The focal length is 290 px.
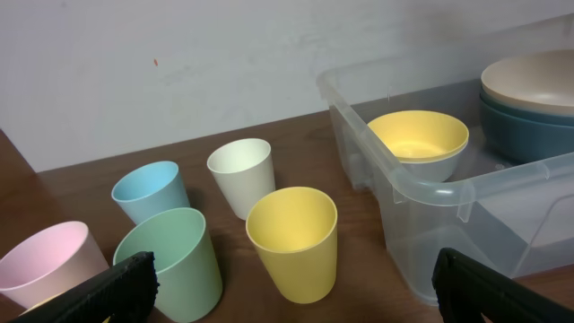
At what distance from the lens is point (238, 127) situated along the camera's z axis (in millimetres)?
611

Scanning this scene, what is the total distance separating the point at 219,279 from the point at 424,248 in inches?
7.25

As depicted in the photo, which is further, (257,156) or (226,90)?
(226,90)

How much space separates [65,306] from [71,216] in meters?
0.493

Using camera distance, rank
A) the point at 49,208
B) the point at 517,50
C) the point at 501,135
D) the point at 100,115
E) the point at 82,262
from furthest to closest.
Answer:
the point at 100,115 > the point at 49,208 > the point at 517,50 > the point at 501,135 > the point at 82,262

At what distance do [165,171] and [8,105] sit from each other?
45.0cm

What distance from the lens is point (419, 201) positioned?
0.162 meters

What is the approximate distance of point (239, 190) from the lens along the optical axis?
1.087 feet

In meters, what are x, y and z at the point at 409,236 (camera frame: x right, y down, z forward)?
(0.084, 0.052, 0.202)

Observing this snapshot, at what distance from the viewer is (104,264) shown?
29.5 centimetres

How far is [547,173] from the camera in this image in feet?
0.509

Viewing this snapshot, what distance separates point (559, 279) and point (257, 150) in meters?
0.302

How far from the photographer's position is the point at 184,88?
56.0cm

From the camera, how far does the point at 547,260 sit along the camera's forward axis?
0.223 m

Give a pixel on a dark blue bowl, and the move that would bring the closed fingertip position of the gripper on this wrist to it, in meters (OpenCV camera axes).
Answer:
(530,130), offset (0.254, -0.067, 0.206)

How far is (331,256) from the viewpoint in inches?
9.22

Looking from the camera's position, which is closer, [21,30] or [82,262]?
[82,262]

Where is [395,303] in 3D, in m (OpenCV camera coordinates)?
(0.089, 0.118, 0.242)
